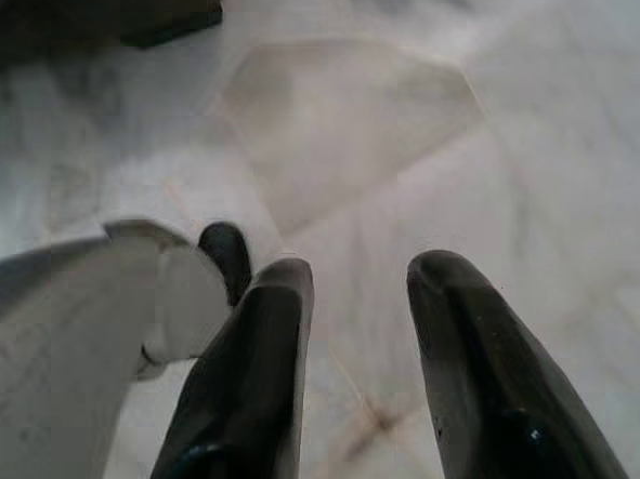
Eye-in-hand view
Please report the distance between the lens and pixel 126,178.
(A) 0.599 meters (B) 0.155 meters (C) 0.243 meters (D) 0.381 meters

(A) 0.599 meters

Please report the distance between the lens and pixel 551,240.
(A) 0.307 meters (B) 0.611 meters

(B) 0.611 meters

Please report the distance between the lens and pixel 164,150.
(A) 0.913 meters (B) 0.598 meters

(B) 0.598 meters

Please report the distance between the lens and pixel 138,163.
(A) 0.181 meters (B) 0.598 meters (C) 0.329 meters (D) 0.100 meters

(B) 0.598 meters

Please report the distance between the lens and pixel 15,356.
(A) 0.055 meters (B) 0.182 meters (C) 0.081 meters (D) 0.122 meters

(D) 0.122 meters

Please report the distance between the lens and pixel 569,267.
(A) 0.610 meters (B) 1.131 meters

(A) 0.610 meters

